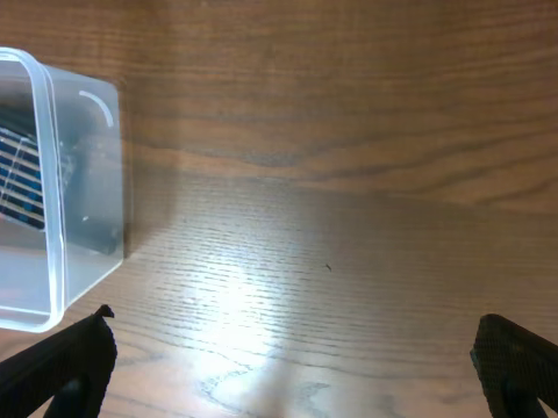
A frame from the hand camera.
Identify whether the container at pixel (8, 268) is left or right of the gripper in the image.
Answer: Left
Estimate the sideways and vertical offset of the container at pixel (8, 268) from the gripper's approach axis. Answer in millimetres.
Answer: Left: 280 millimetres, then down: 137 millimetres
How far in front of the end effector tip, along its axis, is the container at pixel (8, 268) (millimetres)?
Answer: 236 millimetres
